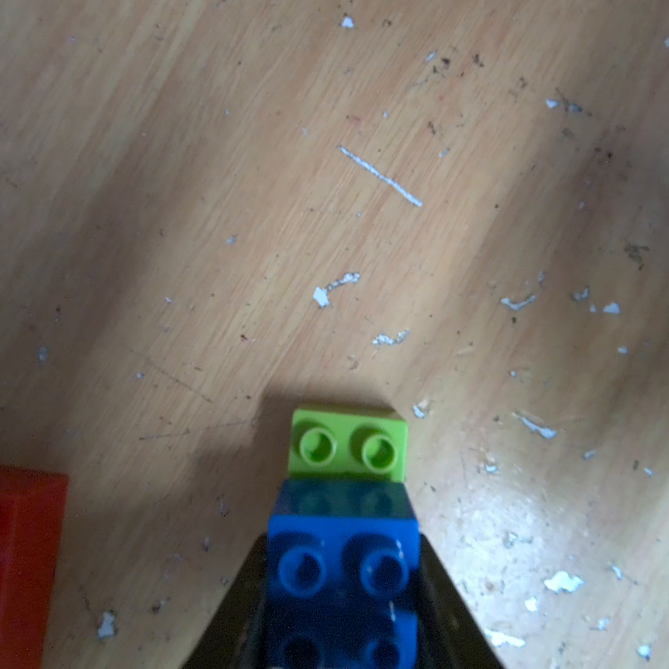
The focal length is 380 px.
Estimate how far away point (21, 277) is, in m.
0.117
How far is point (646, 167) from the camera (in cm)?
12.2
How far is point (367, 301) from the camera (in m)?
0.118
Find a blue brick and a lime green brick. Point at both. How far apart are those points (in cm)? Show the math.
Blue brick: at (345, 539), depth ≈ 7.5 cm
Lime green brick: at (345, 442), depth ≈ 9.6 cm
Gap in the image plane ≈ 1.3 cm
Depth gap = 9.6 − 7.5 = 2.1 cm
Total distance = √(gap in the image plane² + depth gap²) = √(1.3² + 2.1²) = 2.5 cm
